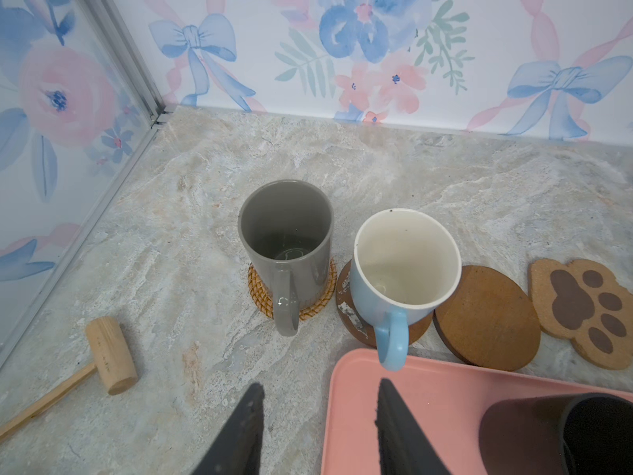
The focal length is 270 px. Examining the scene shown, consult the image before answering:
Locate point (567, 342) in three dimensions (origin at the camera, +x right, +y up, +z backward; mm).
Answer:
(268, -105, -282)

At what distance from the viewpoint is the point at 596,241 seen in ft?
1.121

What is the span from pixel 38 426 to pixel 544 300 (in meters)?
0.538

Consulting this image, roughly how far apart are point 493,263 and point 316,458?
28.5cm

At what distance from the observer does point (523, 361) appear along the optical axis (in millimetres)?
263

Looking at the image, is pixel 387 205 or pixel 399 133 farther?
pixel 399 133

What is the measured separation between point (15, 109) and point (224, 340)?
375 millimetres

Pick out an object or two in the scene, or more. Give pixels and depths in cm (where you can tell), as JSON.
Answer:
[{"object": "pale blue mug", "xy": [406, 263]}, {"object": "brown round coaster", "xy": [347, 313], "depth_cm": 28.9}, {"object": "rattan coaster", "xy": [311, 308], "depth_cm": 29.9}]

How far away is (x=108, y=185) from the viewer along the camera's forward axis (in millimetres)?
469

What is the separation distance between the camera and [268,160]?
425mm

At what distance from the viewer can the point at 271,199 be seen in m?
0.247

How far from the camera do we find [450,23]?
0.367m

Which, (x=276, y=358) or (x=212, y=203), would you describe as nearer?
(x=276, y=358)

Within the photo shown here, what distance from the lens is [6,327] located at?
1.111 ft

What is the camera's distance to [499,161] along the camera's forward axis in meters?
0.416

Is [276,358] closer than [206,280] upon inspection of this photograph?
Yes

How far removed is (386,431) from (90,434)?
0.317 meters

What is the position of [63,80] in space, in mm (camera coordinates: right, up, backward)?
(-360, 209, -382)
